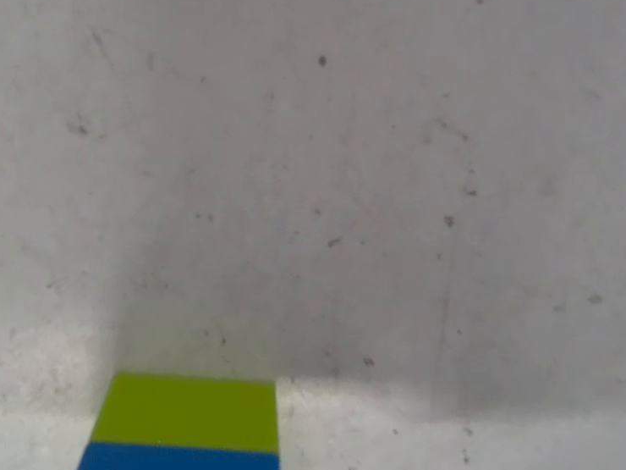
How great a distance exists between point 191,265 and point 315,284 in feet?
0.075

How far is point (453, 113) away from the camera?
0.320 feet

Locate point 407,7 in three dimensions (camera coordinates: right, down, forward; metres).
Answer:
(0.014, -0.034, 0.091)

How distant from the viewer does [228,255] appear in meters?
0.102

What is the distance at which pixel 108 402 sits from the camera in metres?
0.099

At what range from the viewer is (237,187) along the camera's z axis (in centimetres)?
9.8

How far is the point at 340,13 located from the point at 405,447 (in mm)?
79

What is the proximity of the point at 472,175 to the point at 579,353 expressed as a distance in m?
0.040

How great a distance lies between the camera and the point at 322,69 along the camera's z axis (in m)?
0.093

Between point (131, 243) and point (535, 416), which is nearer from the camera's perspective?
point (131, 243)

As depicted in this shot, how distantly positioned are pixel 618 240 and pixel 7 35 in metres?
0.110

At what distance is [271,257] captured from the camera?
0.103 metres

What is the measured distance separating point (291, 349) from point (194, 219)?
0.030 m

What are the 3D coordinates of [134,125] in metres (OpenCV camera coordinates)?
(-0.031, -0.017, 0.092)

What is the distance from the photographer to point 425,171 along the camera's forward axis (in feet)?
0.329

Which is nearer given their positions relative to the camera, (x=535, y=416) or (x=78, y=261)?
(x=78, y=261)

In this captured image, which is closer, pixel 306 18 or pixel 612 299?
pixel 306 18

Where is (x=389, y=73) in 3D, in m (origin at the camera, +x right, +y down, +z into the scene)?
(0.012, -0.025, 0.094)

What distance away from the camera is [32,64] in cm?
8.7

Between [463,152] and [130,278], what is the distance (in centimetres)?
6.2

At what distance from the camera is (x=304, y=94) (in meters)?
0.094
